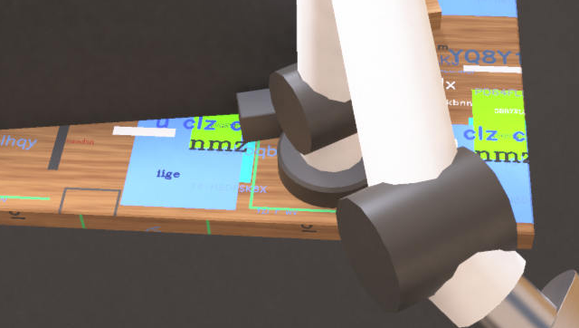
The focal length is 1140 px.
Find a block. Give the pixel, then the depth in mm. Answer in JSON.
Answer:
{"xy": [257, 116], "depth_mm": 1296}

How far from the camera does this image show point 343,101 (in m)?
1.17

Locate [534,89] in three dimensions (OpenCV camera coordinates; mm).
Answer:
(564, -172, 2647)

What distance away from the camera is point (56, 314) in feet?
7.50

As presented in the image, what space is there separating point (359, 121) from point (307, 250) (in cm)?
151.0

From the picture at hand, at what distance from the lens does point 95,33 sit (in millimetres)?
1246

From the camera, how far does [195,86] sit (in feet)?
4.32

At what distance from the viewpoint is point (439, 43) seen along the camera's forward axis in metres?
1.43

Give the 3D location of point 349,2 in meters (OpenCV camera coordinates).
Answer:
(0.046, -0.124, 0.878)

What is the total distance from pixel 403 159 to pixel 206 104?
533 mm

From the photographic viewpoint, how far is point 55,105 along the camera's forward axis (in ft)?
4.35

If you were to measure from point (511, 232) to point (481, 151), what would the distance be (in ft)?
1.54

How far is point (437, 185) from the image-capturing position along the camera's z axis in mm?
837

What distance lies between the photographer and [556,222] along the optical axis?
239.8cm

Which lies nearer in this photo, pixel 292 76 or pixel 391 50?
pixel 391 50

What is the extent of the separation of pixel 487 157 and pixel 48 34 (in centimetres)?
50.9
